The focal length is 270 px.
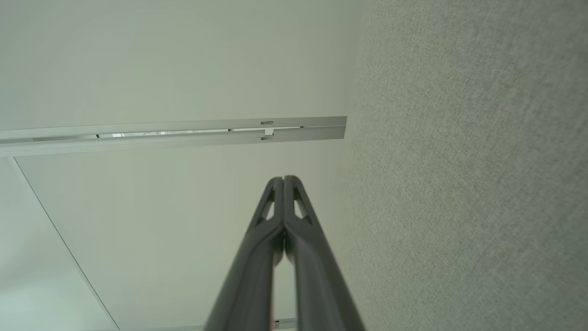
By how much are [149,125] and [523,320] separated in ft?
2.663

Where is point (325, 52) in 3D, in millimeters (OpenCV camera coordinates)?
(79, -286, 687)

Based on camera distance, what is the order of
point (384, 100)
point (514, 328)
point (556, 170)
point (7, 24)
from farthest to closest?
1. point (7, 24)
2. point (384, 100)
3. point (514, 328)
4. point (556, 170)

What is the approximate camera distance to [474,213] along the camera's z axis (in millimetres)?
172

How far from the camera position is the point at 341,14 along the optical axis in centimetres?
64.5

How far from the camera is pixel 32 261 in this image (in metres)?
0.913

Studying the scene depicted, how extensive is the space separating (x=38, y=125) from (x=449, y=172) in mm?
977

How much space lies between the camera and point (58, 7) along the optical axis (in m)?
0.563

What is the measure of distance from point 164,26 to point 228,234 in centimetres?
69.5

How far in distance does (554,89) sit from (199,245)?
3.432 ft

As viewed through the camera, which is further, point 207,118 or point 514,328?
point 207,118

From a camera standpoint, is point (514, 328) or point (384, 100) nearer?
point (514, 328)

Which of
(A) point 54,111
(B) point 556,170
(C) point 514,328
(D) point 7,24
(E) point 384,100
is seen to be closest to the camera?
(B) point 556,170

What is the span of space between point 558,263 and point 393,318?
185 mm

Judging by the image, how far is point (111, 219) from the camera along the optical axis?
879mm

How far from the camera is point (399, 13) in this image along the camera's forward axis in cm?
25.3

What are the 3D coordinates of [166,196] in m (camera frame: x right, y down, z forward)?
(-0.420, 0.104, 0.861)

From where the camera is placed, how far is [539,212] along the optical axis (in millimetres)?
134

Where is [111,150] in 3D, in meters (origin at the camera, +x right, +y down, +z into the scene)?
(-0.533, -0.044, 0.749)

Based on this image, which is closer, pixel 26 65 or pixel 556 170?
pixel 556 170

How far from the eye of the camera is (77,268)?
96.1 centimetres

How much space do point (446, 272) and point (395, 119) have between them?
5.36 inches

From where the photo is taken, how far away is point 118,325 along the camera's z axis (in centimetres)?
122.4
